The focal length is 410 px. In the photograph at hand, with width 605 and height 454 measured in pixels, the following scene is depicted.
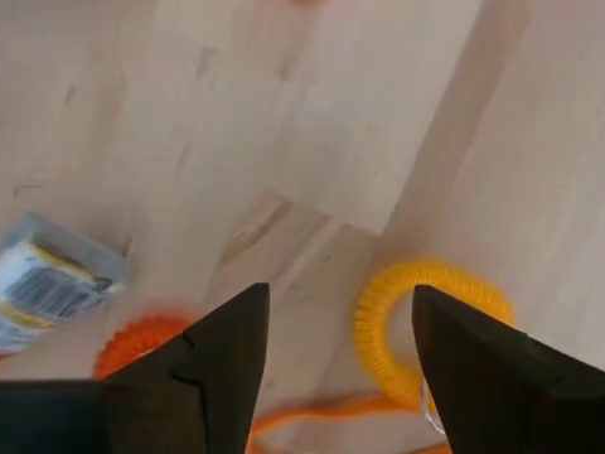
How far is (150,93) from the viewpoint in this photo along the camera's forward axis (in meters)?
0.128

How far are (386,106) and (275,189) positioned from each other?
0.044 metres

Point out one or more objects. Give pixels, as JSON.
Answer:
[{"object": "yellow-orange loop band", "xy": [373, 323]}]

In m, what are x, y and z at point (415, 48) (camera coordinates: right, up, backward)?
(0.035, 0.056, -0.127)

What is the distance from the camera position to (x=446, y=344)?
8.5cm

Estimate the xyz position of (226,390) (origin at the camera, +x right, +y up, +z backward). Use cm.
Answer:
(-1.3, -2.7, -6.8)

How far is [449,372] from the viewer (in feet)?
0.278

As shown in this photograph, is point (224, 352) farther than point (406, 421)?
No

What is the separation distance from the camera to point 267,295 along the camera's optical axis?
9.9 centimetres

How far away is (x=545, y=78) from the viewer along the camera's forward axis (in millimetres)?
128

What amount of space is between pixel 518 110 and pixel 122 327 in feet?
0.484

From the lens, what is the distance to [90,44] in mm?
126

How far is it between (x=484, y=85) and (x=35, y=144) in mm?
143

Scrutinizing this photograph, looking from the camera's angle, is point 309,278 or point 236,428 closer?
point 236,428

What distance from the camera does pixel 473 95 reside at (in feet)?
0.422

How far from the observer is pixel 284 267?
0.135m

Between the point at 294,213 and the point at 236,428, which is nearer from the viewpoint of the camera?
the point at 236,428

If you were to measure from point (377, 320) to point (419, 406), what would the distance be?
0.035 meters
